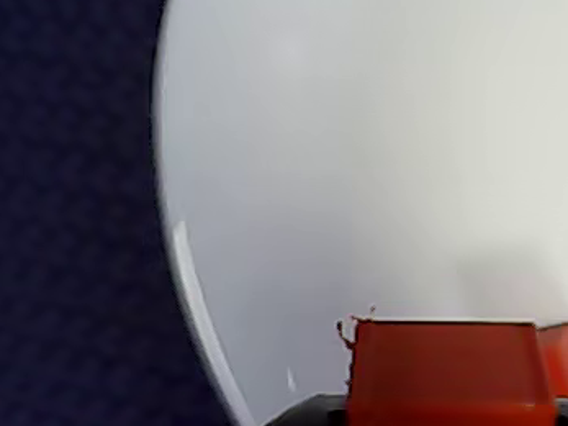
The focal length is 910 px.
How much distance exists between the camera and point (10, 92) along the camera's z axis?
213 millimetres

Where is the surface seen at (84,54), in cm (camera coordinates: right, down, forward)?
(-4.9, -3.8, 20.9)

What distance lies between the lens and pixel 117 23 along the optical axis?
0.208 metres

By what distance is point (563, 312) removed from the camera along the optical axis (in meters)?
0.199

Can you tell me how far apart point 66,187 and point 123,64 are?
32 mm

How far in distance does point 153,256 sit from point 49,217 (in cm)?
2.8

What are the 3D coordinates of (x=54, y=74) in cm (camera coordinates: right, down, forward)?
(-5.7, -3.4, 21.0)

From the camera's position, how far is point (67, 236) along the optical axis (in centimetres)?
21.0

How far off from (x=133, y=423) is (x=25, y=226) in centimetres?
5.5

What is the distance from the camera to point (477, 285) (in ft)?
0.672

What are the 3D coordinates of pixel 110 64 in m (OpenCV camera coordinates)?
(-0.042, -0.035, 0.208)

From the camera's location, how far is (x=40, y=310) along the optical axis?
0.694 feet

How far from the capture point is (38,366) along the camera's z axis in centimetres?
21.2

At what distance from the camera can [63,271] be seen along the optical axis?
0.210 metres

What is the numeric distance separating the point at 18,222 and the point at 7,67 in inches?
1.52

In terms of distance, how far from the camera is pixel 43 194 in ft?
0.693
